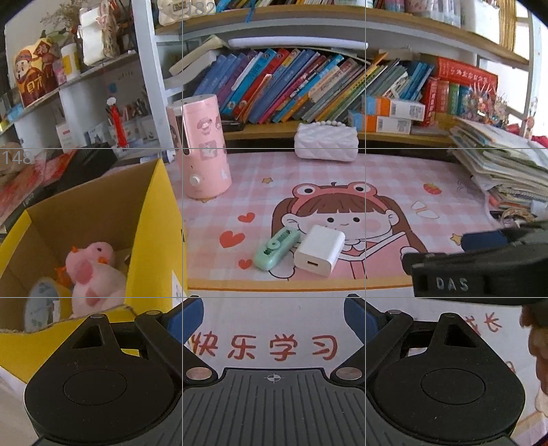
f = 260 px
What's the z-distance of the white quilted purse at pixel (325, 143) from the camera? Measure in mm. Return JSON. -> {"answer_mm": 453}
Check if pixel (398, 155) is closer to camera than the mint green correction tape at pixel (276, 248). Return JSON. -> {"answer": false}
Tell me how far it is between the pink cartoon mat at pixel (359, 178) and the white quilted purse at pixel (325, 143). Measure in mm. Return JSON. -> {"answer_mm": 94}
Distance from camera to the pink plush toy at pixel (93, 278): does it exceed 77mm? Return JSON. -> {"answer": true}
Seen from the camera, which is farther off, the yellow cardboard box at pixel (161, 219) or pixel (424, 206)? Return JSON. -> {"answer": "pixel (424, 206)"}
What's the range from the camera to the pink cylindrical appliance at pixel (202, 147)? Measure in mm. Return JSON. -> {"answer_mm": 361}
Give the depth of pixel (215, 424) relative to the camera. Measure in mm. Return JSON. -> {"answer_mm": 42}
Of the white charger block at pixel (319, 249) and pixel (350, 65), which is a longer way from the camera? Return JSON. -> {"answer": "pixel (350, 65)"}
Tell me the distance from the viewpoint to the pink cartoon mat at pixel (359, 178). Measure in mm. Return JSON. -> {"answer_mm": 437}
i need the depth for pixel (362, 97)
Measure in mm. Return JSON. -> {"answer_mm": 515}
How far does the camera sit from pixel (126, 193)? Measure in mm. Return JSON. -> {"answer_mm": 281}
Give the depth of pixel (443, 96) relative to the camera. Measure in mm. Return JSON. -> {"answer_mm": 508}
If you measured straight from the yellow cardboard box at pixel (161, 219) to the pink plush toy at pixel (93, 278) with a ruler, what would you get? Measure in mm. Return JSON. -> {"answer_mm": 89}
